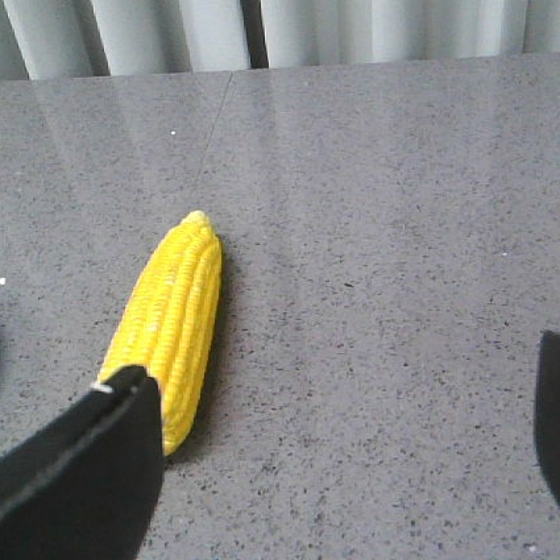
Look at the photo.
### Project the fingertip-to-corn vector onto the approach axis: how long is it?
about 184 millimetres

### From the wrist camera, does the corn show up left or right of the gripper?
left

